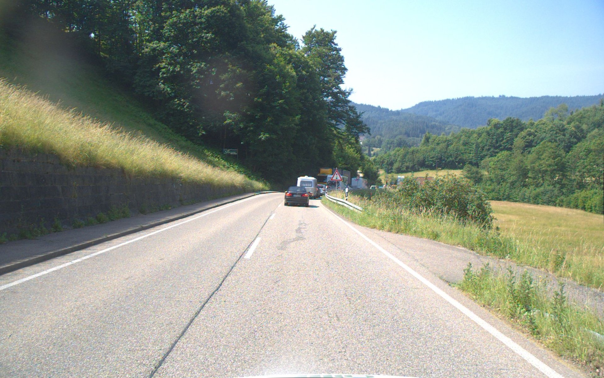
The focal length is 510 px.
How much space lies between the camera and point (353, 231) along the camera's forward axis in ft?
56.4

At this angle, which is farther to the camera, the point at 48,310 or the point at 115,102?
the point at 115,102

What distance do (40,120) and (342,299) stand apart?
1126cm

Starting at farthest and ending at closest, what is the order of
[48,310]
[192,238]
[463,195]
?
1. [463,195]
2. [192,238]
3. [48,310]

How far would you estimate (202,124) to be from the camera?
68783mm

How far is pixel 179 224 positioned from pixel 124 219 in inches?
84.7

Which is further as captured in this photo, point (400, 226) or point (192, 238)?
point (400, 226)

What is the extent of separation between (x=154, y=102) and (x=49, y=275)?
73.5 meters

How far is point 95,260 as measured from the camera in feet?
31.9

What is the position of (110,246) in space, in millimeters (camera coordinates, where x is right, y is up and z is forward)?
(-4565, -1327, 11782)

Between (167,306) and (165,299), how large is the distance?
1.16 feet

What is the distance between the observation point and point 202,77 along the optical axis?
226 ft

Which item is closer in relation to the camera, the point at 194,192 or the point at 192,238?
the point at 192,238

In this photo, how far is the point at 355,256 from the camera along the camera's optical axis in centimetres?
1096

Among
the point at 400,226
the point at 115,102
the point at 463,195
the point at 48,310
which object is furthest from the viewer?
the point at 115,102

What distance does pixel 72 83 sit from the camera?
59844mm

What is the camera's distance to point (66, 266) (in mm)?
8930

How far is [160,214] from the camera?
69.6 feet

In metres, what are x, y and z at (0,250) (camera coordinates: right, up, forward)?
(-5.95, -1.19, 9.86)

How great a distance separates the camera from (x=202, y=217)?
21863 millimetres

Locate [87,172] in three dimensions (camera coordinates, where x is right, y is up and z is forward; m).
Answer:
(-6.95, 0.41, 16.12)

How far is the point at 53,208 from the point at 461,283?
10827 mm

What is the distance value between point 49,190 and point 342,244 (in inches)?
307
